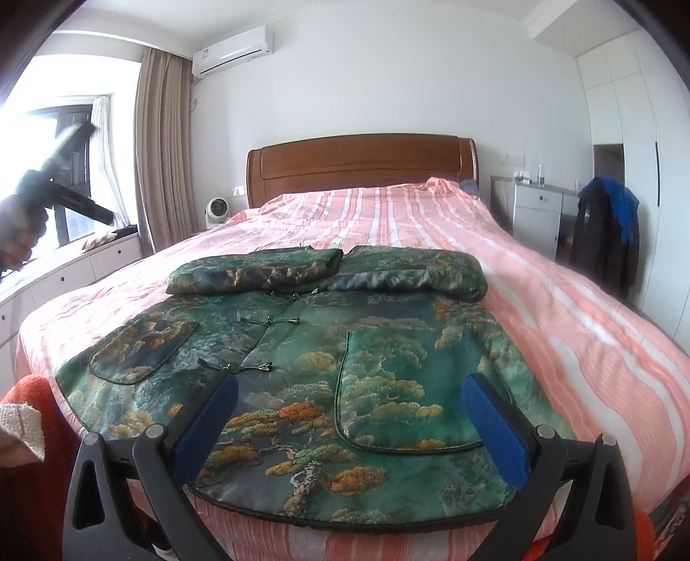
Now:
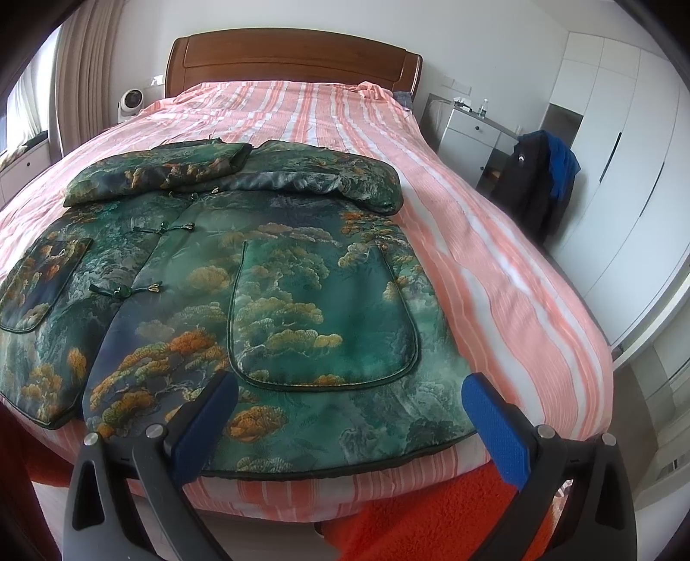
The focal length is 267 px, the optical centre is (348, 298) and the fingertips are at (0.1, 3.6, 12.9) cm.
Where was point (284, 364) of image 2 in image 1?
[388, 430]
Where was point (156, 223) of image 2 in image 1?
[262, 316]
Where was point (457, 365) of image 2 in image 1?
[551, 419]
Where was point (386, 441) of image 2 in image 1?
[484, 496]
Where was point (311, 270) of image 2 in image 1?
[411, 353]
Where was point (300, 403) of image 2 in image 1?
[402, 464]
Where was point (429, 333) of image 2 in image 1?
[523, 395]
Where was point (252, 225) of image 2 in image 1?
[353, 319]
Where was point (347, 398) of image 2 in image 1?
[448, 460]
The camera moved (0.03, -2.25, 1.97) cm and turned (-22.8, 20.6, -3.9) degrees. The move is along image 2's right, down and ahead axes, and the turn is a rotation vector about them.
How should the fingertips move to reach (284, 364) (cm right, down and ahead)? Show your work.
Match in image 1: (388, 430)
Lens distortion: too large to triangulate
Depth ≈ 15.7 cm
Right of the camera ≈ -3.9 cm
Down from the camera ≈ 4.0 cm
From the fingertips = (right, down, depth) - fingertips = (-3.9, 4.0, 15.7) - (0.1, 3.6, 12.9) = (-4.0, 0.4, 2.8) cm
Between the fingers? no
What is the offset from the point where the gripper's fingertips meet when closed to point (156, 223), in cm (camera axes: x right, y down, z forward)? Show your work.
Match in image 1: (262, 316)
Lens distortion: too large to triangulate
Depth ≈ 23.1 cm
Right of the camera ≈ -21.2 cm
Down from the camera ≈ -8.3 cm
From the fingertips = (right, down, depth) - fingertips = (-21.2, -8.3, 23.1) - (0.1, 3.6, 12.9) = (-21.3, -11.9, 10.2) cm
Between the fingers? no
